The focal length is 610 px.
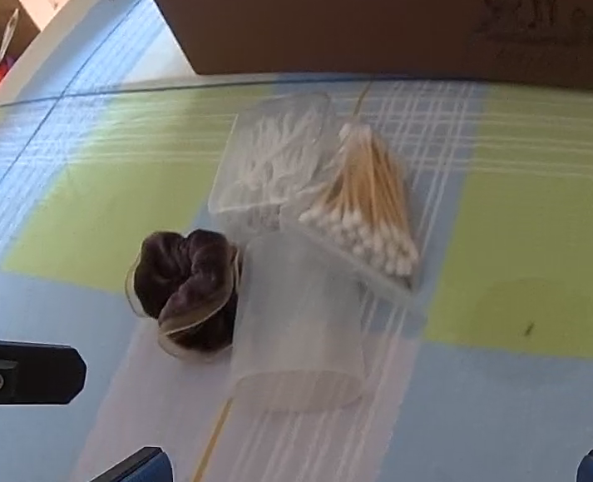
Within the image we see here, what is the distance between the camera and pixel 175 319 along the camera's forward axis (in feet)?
0.877

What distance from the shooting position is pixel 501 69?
327 millimetres

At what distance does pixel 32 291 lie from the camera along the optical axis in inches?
14.33

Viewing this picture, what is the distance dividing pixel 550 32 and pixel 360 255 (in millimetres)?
157

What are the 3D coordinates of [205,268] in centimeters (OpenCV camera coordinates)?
(-4.0, 1.2, 27.2)

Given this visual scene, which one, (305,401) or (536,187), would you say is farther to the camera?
(536,187)

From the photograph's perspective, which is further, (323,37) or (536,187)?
(323,37)

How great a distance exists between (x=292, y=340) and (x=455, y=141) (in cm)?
14.0

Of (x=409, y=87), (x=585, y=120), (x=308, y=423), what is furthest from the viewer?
(x=409, y=87)

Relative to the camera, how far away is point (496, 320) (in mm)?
247

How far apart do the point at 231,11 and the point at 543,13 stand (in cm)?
18.9

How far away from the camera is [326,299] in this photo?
26.8 centimetres

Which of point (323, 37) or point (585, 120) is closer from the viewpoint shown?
point (585, 120)

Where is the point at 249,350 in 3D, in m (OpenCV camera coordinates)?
(-0.021, 0.047, 0.266)

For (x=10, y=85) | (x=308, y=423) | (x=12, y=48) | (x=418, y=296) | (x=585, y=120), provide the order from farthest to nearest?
(x=12, y=48) > (x=10, y=85) > (x=585, y=120) > (x=418, y=296) > (x=308, y=423)

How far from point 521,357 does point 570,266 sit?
0.049m

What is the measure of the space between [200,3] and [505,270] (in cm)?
25.5

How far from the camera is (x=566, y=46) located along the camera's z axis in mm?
292

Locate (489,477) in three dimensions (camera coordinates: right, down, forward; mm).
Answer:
(69, 86, 207)

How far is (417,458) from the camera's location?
222 mm

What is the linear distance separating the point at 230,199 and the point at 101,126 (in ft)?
0.648

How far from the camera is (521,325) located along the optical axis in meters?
0.241

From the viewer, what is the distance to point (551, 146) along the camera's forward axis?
0.971ft
